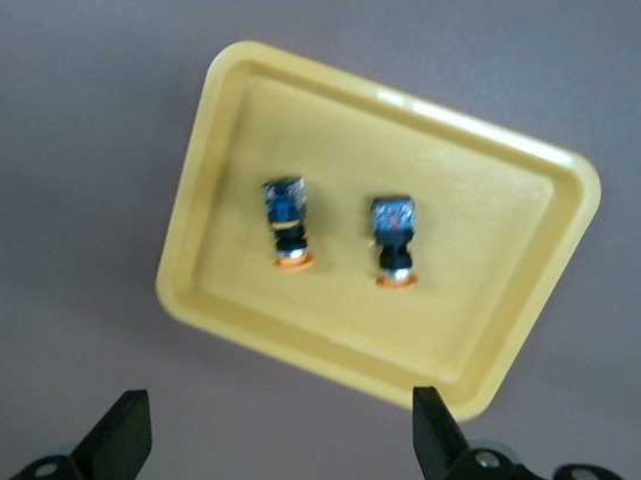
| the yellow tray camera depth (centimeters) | 38.4 |
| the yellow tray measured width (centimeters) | 32.9 |
